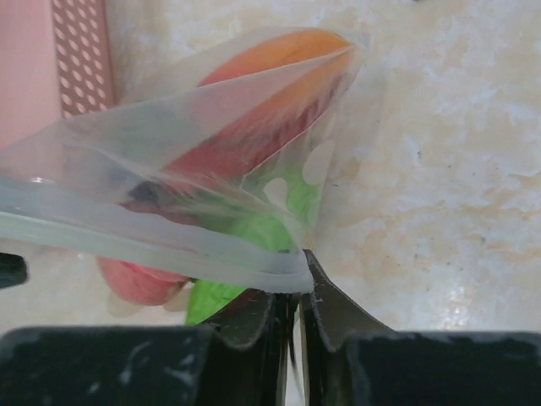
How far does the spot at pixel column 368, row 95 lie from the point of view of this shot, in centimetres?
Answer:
31.0cm, roughly.
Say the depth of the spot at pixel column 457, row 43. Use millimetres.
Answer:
About 298mm from the camera.
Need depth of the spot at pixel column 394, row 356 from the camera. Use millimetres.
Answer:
Close to 31mm.
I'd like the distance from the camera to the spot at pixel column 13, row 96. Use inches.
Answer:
It's roughly 16.0in from the lens.
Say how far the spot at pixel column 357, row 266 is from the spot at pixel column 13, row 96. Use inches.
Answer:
Approximately 15.5in.
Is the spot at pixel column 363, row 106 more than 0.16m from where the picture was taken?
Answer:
Yep.
